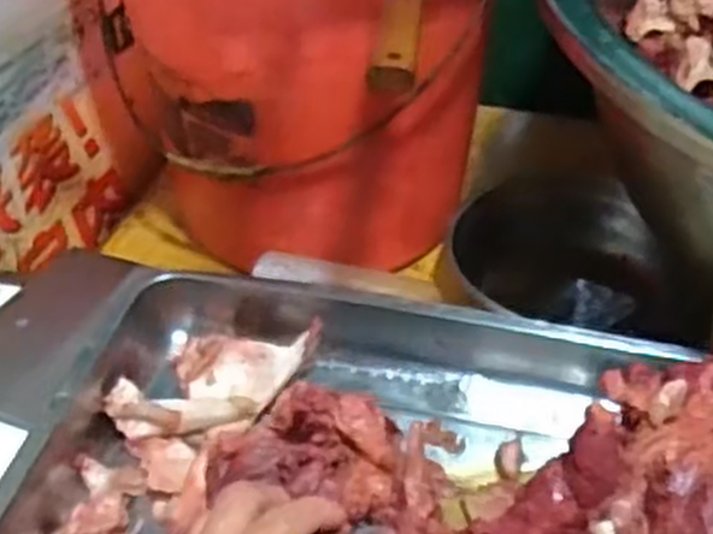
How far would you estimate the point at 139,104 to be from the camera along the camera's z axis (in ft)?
3.25

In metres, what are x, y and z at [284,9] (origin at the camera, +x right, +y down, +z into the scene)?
(-0.051, -0.182, 0.709)

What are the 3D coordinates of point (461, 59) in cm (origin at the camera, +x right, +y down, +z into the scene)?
(8.7, -16.8, 80.7)

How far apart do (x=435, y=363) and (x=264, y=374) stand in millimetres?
119

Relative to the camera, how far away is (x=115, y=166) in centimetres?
100.1

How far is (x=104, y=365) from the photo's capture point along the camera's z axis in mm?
611

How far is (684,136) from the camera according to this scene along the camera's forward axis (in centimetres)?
52.1

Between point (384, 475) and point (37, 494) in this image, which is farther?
point (37, 494)

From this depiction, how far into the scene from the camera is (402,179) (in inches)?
33.75

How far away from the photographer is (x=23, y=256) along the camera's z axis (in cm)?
84.9

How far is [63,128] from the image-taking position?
0.91 m

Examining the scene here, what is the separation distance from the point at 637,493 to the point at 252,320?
30.0cm

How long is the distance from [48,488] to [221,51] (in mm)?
360

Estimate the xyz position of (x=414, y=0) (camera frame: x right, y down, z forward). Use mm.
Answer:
(34, -154, 581)

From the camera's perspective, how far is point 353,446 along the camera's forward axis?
473 millimetres

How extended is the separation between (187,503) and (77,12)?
1.899 ft

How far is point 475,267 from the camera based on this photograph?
91.6 cm

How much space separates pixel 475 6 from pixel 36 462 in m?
0.47

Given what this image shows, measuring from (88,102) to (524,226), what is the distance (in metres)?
0.43
